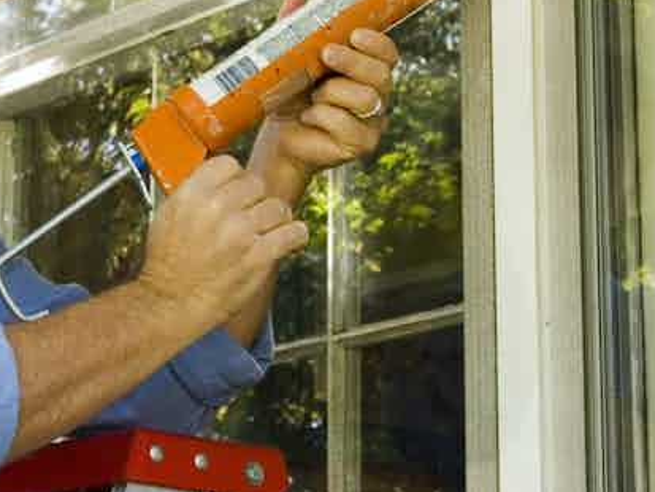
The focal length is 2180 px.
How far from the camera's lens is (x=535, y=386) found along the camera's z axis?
2200 mm

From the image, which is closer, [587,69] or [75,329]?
[75,329]

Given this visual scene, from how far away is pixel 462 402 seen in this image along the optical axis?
2.36 meters

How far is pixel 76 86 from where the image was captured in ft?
9.81

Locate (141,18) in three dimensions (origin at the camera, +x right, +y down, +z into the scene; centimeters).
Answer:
(-25, -30, 287)

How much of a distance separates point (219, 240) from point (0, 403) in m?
0.26

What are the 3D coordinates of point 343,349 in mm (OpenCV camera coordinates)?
(19, 123, 2581)

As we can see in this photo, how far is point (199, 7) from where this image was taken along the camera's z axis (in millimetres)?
2818

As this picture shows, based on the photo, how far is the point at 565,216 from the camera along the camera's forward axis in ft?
7.36

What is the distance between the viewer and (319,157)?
217 cm

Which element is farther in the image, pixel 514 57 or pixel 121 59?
pixel 121 59

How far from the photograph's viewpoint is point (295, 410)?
2.62 metres

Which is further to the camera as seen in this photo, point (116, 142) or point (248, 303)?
point (116, 142)

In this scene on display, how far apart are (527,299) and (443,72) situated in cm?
39

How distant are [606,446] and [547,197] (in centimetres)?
26

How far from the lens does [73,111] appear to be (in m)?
3.00

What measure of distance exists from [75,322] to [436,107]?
76 cm

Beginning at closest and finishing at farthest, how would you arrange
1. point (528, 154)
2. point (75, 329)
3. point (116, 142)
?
1. point (75, 329)
2. point (528, 154)
3. point (116, 142)

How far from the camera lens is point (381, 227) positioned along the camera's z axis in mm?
2575

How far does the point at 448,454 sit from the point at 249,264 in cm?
53

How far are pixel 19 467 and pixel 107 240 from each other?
2.56ft

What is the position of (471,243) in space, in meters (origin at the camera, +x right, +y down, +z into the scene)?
(0.15, 0.00, 2.30)

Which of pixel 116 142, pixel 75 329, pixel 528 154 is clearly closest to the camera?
pixel 75 329
